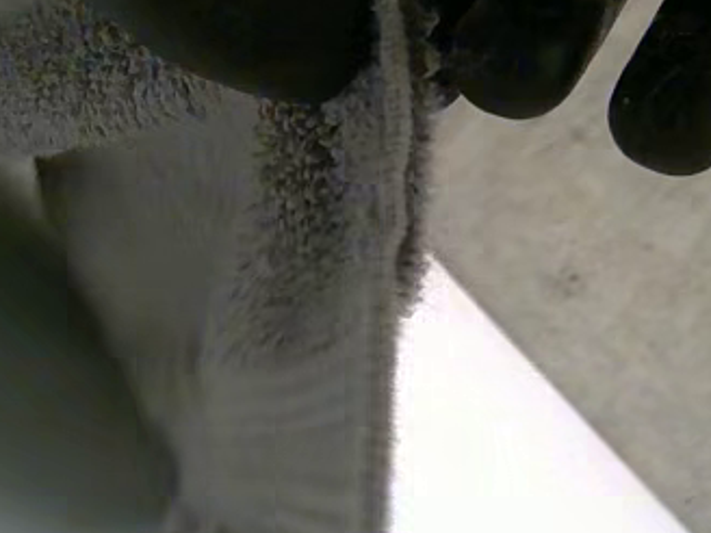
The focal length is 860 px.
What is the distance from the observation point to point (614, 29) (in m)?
0.64

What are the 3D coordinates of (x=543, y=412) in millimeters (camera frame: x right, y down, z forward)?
(147, 113, 673)

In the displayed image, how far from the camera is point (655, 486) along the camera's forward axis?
2.235 ft

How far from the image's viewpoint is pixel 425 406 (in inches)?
23.46

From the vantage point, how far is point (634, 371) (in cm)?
67.7

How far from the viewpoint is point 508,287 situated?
2.368 ft

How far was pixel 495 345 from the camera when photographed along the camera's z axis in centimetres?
70.3

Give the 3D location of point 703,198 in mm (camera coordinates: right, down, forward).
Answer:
(263, -51, 629)

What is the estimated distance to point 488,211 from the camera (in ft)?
2.37

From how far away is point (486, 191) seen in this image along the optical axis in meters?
0.72

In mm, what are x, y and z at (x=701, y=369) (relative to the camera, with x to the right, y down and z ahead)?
(265, 79, 651)

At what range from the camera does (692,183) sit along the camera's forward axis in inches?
24.79
